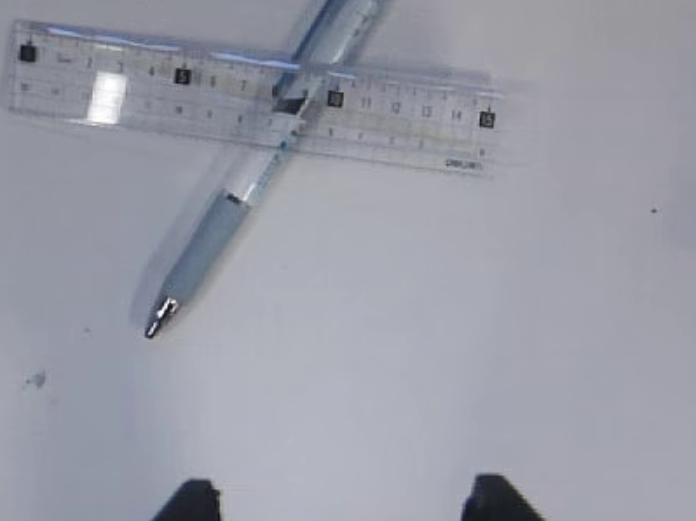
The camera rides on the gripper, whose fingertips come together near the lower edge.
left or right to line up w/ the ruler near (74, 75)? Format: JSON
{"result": "left"}
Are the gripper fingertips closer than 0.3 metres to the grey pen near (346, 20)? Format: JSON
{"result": true}
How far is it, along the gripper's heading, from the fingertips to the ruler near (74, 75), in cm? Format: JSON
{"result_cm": 18.8}
